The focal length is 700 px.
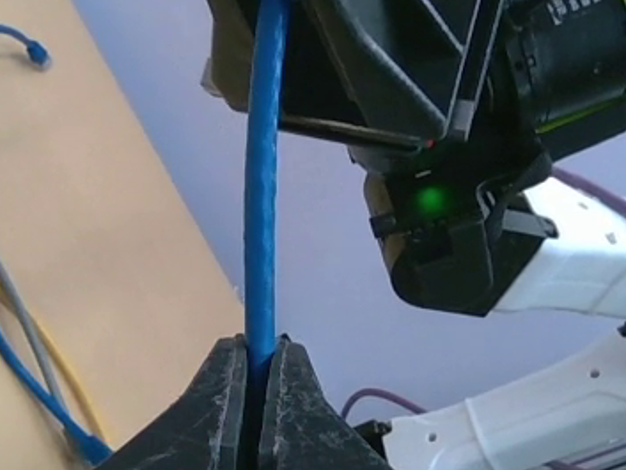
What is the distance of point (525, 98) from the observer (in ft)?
0.87

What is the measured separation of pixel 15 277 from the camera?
0.43 metres

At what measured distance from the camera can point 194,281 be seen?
699mm

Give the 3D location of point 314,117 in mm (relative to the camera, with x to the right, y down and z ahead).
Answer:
(0, -32, 192)

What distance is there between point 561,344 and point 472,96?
683 millimetres

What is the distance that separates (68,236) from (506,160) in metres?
0.34

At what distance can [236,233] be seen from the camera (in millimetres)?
801

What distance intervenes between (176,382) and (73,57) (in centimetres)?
32.3

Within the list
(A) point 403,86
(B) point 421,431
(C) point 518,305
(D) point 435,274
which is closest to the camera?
(A) point 403,86

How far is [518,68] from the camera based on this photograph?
0.854ft

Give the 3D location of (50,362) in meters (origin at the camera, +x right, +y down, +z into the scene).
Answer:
(-0.166, 0.081, 0.429)

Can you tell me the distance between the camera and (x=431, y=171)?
0.30 metres

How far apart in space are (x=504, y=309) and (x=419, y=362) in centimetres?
51.0

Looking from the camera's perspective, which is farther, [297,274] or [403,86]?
[297,274]

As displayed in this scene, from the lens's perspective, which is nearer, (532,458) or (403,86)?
(403,86)

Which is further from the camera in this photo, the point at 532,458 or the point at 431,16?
the point at 532,458

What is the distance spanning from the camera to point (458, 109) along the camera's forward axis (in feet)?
0.64

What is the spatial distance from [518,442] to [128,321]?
305 mm

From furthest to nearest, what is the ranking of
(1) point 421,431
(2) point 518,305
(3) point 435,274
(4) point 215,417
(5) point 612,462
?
(5) point 612,462 > (1) point 421,431 > (2) point 518,305 > (3) point 435,274 > (4) point 215,417

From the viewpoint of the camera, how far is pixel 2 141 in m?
0.48

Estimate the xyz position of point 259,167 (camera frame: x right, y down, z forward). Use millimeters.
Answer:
(-10, -13, 133)

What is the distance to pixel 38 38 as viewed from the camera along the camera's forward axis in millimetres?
604

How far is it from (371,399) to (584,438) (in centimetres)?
40.8
